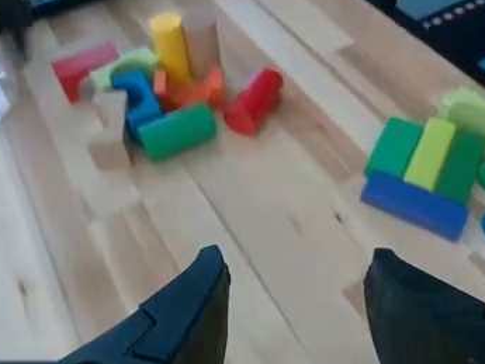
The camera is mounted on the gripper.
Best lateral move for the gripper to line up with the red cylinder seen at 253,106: left.
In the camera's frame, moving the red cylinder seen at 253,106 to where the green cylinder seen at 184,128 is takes 5.6 centimetres to the left, 2.0 centimetres down and 1.1 centimetres back.
